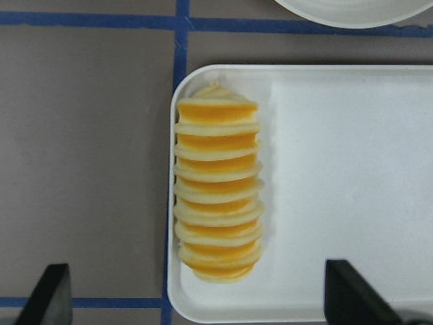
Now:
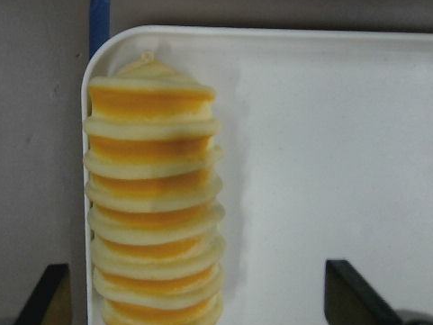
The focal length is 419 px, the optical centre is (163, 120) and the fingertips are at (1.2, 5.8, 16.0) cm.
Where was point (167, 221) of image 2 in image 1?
[230, 187]
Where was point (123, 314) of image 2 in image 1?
[199, 253]
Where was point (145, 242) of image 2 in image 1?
[216, 201]
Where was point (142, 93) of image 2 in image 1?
[217, 107]
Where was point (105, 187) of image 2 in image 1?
[191, 167]
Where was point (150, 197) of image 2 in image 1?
[220, 172]
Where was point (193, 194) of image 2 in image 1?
[246, 170]
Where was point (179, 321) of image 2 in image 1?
[236, 256]
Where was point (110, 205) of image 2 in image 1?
[195, 178]
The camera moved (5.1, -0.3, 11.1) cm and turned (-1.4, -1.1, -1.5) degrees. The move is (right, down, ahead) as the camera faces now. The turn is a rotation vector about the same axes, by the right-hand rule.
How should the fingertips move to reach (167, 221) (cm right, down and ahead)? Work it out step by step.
In image 1: (230, 187)
Lens distortion: small
Corrected for the turn = (230, 187) rotated by (1.4, 1.1, 1.5) degrees = (236, 179)
Disparity in x = 236 - 167 = 69 px
Pixels from centre = 236 - 163 = 73 px
Depth = (focal length * move right - pixels from centre * move ahead) / disparity = (419 * 5.1 - 73 * 11.1) / 69 = (2136.9 - 810.3) / 69 = 1326.6 / 69 = 19.2 cm
Right of the camera = (x - centre x) * depth / focal length = (167 - 163) * 19.2 / 419 = 0.2 cm
Down from the camera = (y - centre y) * depth / focal length = (221 - 120) * 19.2 / 419 = 4.6 cm
From the fingertips = (right, down, depth) - fingertips = (0.2, 4.6, 19.2) - (1.2, 5.8, 16.0) = (-1.0, -1.2, 3.2) cm
If I closed now, would that point be between the fingertips? no
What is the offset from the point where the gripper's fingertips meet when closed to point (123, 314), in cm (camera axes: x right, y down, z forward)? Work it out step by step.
In image 1: (199, 253)
Lens distortion: small
Corrected for the turn = (199, 253) rotated by (1.4, 1.1, 1.5) degrees = (203, 243)
Disparity in x = 203 - 123 = 80 px
Pixels from centre = 203 - 163 = 40 px
Depth = (focal length * move right - pixels from centre * move ahead) / disparity = (419 * 5.1 - 40 * 11.1) / 80 = (2136.9 - 444) / 80 = 1692.9 / 80 = 21.2 cm
Right of the camera = (x - centre x) * depth / focal length = (123 - 163) * 21.2 / 419 = -2.0 cm
Down from the camera = (y - centre y) * depth / focal length = (314 - 120) * 21.2 / 419 = 9.8 cm
From the fingertips = (right, down, depth) - fingertips = (-2.0, 9.8, 21.2) - (1.2, 5.8, 16.0) = (-3.2, 4.0, 5.2) cm
If I closed now, would that point be between the fingertips? no
